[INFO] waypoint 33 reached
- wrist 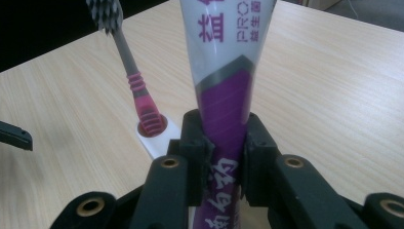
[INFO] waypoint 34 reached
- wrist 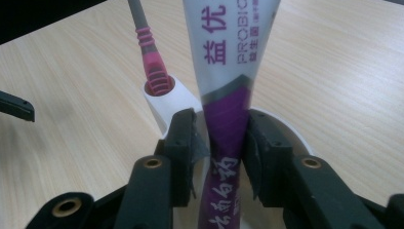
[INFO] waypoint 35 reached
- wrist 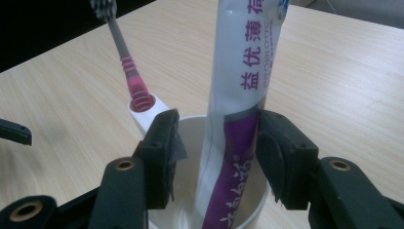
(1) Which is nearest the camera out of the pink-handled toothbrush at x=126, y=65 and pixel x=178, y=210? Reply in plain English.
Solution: In this photo, of the pink-handled toothbrush at x=126, y=65 and pixel x=178, y=210, the one closer to the camera is the pink-handled toothbrush at x=126, y=65.
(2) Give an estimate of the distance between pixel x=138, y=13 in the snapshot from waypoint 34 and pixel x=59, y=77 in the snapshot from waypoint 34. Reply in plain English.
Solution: Measured in 3D, the distance from pixel x=138, y=13 in the snapshot from waypoint 34 to pixel x=59, y=77 in the snapshot from waypoint 34 is 27.4 cm.
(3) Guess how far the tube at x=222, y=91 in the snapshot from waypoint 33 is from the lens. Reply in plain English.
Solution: The distance from the camera to the tube at x=222, y=91 in the snapshot from waypoint 33 is 7.7 cm.
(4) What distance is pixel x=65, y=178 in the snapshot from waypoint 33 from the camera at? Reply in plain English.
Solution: The depth of pixel x=65, y=178 in the snapshot from waypoint 33 is 23.5 cm.
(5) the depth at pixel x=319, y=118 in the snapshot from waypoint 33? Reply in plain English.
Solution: The camera sees pixel x=319, y=118 in the snapshot from waypoint 33 at a depth of 25.1 cm.
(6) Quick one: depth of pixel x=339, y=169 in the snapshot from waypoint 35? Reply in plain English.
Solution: The depth of pixel x=339, y=169 in the snapshot from waypoint 35 is 6.5 cm.
